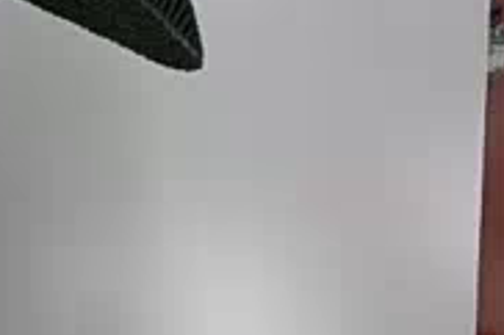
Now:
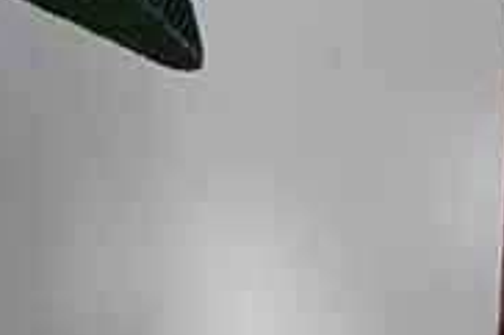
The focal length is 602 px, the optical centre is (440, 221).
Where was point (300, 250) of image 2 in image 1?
[287, 269]
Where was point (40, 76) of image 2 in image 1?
[58, 119]
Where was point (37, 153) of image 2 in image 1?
[55, 187]
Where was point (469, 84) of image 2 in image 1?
[444, 111]
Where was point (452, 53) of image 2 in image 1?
[428, 84]
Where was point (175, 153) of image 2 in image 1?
[175, 184]
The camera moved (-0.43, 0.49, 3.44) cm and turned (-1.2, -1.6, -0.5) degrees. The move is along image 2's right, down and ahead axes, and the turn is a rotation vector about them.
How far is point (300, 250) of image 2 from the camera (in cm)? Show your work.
In image 1: (287, 269)
Lens distortion: small
Without the rotation = (287, 269) rotated by (1.2, 1.6, 0.5) degrees = (305, 255)
Disparity in x = 305 − 300 = 5 px, too small to triangulate
Depth ≈ 37.9 cm
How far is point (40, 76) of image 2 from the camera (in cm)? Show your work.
In image 1: (58, 119)
Lens distortion: too large to triangulate
Depth ≈ 23.2 cm
